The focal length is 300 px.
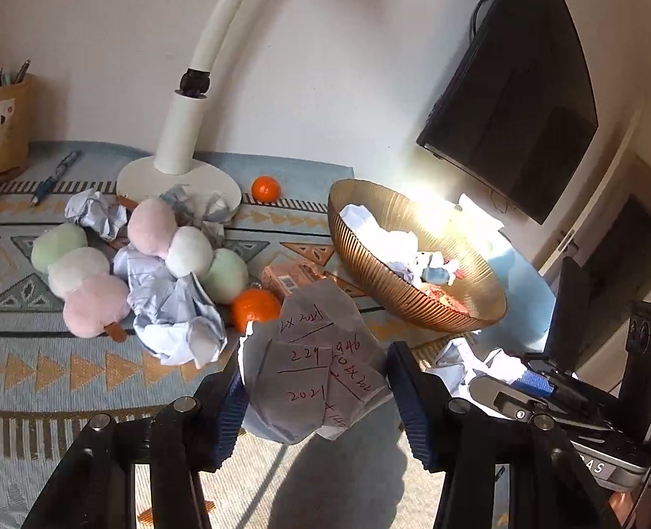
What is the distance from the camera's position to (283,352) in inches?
3.89

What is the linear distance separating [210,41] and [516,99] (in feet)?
1.893

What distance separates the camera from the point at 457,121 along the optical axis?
45.2 centimetres

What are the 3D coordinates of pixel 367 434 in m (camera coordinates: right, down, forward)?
(0.032, 0.129, 0.201)

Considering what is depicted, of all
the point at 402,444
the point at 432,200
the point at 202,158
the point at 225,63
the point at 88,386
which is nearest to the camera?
the point at 88,386

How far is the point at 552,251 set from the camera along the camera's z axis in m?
1.592

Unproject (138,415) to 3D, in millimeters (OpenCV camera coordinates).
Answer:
(-112, 91, 139)

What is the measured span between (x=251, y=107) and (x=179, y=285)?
33.4 cm

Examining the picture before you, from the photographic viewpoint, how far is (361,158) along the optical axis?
56.3cm

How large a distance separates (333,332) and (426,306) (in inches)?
6.79

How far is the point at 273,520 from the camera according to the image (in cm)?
12.5

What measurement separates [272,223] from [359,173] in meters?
0.284

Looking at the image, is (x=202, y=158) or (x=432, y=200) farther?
(x=432, y=200)

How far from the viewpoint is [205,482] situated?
128 millimetres

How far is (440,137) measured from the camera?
1.530 feet

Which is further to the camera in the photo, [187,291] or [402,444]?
[402,444]

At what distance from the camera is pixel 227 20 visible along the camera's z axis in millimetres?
236

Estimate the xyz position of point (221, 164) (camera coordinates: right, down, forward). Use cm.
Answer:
(-15.5, -15.0, 41.5)

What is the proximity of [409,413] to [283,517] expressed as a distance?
12.2 cm

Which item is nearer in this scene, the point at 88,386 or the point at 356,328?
the point at 356,328

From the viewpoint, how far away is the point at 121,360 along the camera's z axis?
159 mm

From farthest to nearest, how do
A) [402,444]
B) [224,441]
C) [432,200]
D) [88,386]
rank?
[432,200], [402,444], [88,386], [224,441]

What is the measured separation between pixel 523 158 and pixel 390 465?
77.9 centimetres
